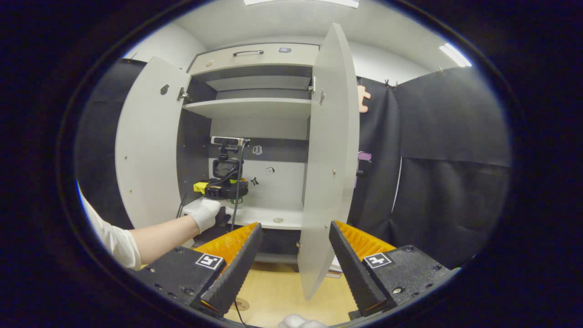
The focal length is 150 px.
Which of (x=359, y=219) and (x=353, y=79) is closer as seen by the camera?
(x=353, y=79)

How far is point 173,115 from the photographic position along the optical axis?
13.20 inches

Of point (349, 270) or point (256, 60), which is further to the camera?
point (256, 60)

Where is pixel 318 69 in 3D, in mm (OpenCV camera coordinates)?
(73, -310, 318)

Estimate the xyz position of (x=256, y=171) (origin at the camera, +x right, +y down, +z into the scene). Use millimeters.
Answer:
(-166, 19, 670)

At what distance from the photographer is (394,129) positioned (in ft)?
2.872

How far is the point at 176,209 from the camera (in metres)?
0.389

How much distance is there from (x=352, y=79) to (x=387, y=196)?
1.102 meters

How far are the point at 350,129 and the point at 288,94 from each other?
0.594 metres

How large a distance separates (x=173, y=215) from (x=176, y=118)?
389 millimetres

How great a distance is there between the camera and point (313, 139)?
382 millimetres

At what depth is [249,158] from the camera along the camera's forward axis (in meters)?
0.660

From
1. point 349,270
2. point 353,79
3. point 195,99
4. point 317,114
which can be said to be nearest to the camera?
point 349,270

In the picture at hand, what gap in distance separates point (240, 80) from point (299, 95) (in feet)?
0.960

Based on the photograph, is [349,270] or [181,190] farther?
[181,190]

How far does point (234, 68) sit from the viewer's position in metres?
0.373

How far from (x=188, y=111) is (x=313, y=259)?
67.5 centimetres

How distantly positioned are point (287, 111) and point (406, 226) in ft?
3.944

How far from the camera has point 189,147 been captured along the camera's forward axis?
47.5 cm

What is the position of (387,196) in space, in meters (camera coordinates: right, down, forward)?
(0.740, 0.253, 0.941)

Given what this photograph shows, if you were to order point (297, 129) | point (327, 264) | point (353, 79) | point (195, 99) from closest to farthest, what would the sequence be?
point (353, 79)
point (327, 264)
point (195, 99)
point (297, 129)

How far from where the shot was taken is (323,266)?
0.637 feet

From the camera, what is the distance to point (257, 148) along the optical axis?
65.4 centimetres
